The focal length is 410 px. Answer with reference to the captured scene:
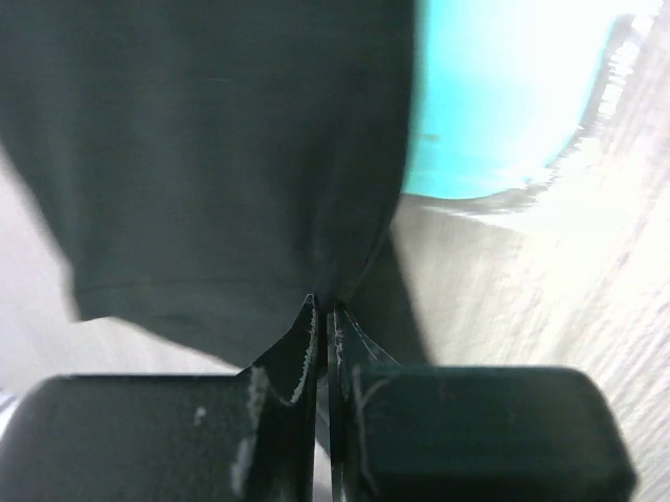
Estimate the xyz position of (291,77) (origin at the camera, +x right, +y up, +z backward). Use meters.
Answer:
(-0.015, 0.058, -0.134)

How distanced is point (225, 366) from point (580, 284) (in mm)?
209

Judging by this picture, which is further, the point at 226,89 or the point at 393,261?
the point at 393,261

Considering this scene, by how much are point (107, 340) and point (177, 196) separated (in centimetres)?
18.7

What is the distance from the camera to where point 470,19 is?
0.110m

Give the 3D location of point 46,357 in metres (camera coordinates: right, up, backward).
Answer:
(-0.268, -0.096, -0.376)

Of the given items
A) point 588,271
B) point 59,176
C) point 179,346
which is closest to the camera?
point 588,271

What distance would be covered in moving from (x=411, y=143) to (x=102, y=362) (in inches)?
12.61

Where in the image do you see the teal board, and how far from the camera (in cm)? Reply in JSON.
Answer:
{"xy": [492, 105], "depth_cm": 12.1}

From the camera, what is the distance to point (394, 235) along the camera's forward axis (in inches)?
6.30

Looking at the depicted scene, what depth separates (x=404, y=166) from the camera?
14.2cm

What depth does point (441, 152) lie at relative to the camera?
0.441 feet

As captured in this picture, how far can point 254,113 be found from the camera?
0.146 meters

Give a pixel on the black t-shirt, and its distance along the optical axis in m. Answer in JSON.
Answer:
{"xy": [230, 157], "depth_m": 0.160}

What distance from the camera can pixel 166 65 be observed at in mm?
147

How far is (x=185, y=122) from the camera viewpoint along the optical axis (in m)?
0.158

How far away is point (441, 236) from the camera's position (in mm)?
153

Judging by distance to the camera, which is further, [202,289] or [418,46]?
[202,289]

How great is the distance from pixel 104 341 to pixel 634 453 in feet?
1.103
